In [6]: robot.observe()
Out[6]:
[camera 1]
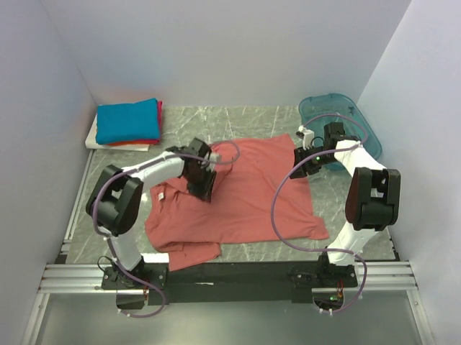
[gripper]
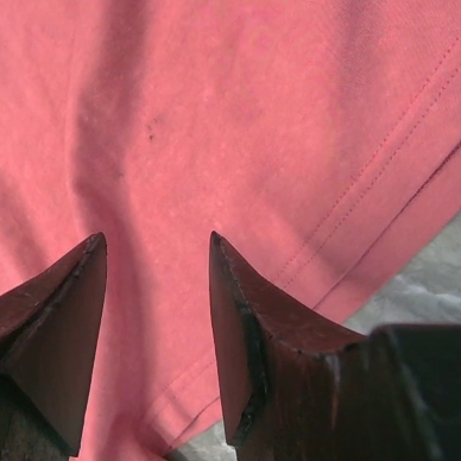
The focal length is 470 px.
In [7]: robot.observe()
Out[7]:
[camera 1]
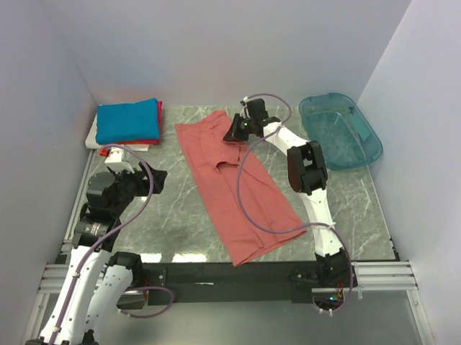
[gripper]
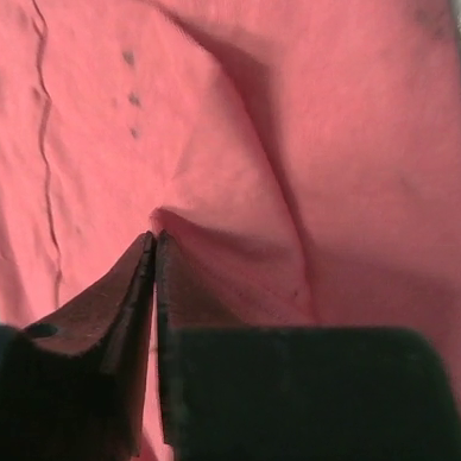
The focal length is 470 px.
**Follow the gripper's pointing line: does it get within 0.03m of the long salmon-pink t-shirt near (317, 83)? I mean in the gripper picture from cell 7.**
No

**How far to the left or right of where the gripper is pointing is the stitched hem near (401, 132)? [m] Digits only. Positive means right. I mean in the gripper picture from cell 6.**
+0.088

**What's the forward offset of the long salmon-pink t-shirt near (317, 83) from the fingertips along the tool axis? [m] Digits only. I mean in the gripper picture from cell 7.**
0.019

